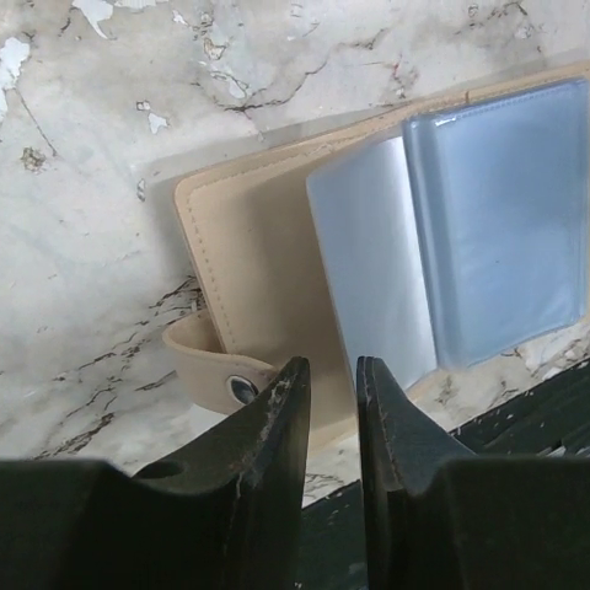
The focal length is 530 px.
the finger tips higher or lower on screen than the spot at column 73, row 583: higher
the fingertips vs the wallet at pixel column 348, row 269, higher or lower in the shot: lower
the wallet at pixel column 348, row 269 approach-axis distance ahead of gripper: 3.1 centimetres
